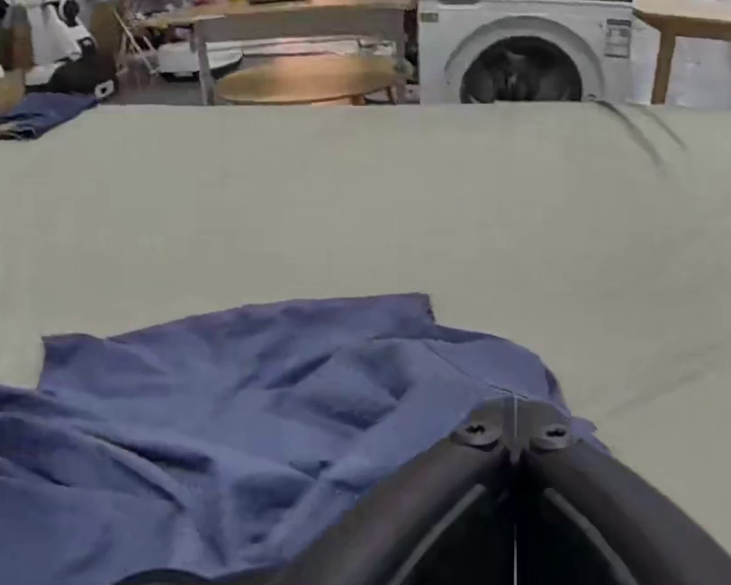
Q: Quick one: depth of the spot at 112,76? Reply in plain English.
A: Somewhere near 348 centimeters.
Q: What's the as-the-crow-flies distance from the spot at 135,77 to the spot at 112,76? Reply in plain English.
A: roughly 67 centimeters
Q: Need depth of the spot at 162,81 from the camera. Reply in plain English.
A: Roughly 387 centimeters from the viewpoint.
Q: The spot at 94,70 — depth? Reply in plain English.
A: I'd estimate 330 centimeters.
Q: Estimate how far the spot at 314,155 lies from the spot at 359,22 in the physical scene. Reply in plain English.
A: Around 83 centimeters.
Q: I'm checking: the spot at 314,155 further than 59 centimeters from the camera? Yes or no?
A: yes
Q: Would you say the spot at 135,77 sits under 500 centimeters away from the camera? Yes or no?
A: yes
